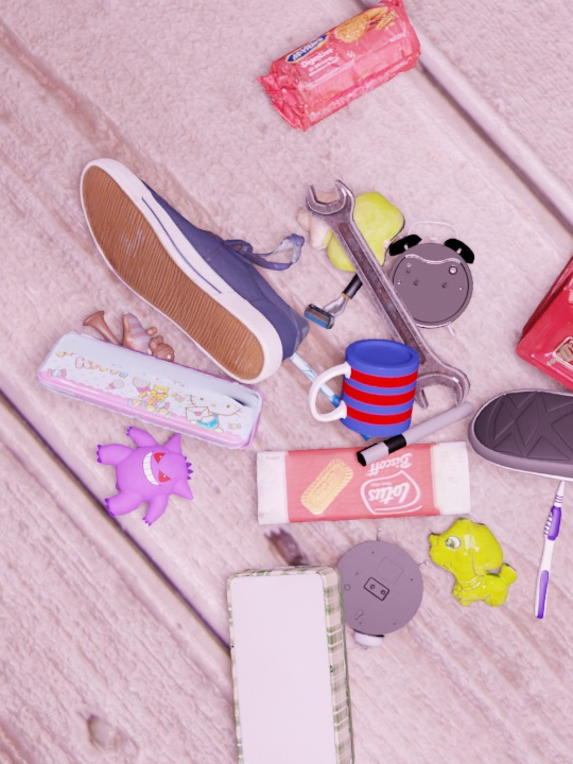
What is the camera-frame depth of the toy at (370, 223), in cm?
102.7
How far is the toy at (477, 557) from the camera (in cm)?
101.3
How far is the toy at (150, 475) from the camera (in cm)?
100.2
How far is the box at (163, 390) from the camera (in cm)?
97.1
